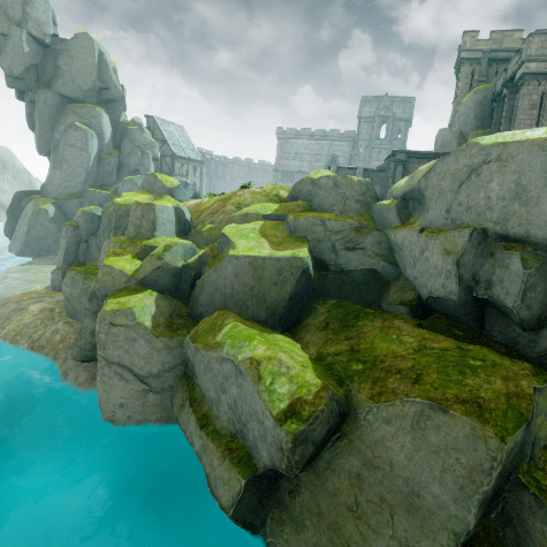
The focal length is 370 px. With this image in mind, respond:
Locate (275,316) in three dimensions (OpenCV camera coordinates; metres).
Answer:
(0.12, 1.45, 13.16)

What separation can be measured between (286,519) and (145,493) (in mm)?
5621

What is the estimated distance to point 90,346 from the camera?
1592 centimetres

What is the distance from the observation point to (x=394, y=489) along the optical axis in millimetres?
7946

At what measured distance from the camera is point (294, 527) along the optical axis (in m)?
9.12

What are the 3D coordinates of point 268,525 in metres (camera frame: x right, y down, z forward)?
(-0.07, 6.16, 9.56)

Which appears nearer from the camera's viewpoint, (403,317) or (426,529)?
(426,529)

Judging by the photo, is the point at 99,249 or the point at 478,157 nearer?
the point at 478,157

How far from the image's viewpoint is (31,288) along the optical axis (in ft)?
90.8

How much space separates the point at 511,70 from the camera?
21560mm

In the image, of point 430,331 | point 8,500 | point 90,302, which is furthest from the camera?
point 90,302

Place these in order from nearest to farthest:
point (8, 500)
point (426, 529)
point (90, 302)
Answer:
point (426, 529), point (8, 500), point (90, 302)

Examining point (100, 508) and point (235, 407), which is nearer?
point (235, 407)

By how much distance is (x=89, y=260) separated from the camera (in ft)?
86.2

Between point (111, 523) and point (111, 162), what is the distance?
42.4m

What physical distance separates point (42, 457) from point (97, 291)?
5.99 meters

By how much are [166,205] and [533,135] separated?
1612 cm

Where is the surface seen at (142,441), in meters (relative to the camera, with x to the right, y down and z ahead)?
(-4.76, 6.11, 14.42)

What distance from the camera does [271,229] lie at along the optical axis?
17.1 metres

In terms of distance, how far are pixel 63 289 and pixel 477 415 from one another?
19.9 meters

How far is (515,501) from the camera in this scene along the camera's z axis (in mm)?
7281

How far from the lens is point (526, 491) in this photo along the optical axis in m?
7.15

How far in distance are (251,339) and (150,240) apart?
9.77 metres
